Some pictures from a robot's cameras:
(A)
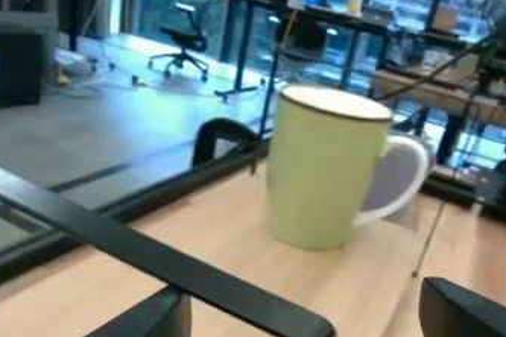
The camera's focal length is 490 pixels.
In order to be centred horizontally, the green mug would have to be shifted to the left.
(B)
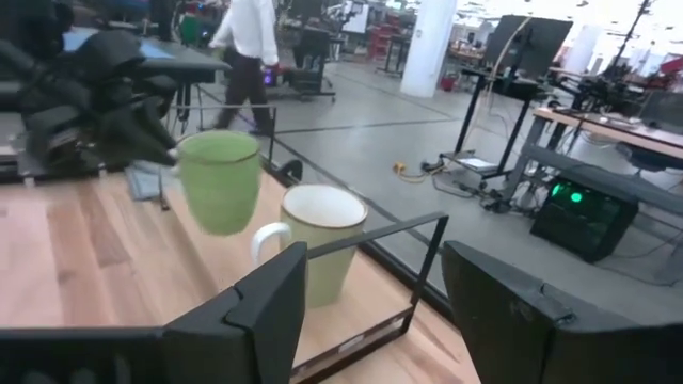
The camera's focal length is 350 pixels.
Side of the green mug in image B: left.
